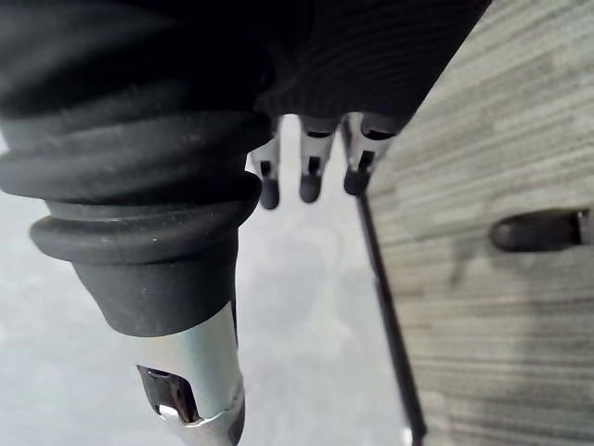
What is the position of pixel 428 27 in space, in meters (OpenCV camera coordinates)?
(0.031, -0.045, 0.061)

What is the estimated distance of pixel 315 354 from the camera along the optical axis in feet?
1.37

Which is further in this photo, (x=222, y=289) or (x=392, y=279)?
(x=392, y=279)

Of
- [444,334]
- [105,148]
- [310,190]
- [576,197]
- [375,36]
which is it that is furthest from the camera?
[444,334]

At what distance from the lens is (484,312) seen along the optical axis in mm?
493

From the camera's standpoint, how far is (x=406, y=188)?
574 mm

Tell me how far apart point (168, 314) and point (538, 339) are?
1.959 feet

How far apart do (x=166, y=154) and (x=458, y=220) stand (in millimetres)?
573

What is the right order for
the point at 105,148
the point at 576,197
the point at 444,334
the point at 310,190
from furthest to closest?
1. the point at 444,334
2. the point at 576,197
3. the point at 310,190
4. the point at 105,148

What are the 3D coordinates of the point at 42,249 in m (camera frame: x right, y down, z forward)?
(-0.046, 0.003, 0.051)

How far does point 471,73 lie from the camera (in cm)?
49.3

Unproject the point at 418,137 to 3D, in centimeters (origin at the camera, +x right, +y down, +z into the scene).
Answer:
(25.5, -18.7, 55.6)

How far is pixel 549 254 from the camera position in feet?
1.41

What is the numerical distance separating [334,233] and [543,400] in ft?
1.43

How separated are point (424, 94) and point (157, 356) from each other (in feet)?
0.35

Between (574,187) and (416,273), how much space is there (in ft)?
0.91

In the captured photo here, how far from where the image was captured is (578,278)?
40.8cm

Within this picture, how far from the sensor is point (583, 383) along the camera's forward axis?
406mm

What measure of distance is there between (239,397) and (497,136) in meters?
0.57

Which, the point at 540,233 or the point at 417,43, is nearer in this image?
the point at 417,43

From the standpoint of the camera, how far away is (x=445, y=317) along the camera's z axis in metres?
0.54

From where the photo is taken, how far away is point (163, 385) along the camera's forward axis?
0.07m

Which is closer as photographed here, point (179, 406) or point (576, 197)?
point (179, 406)
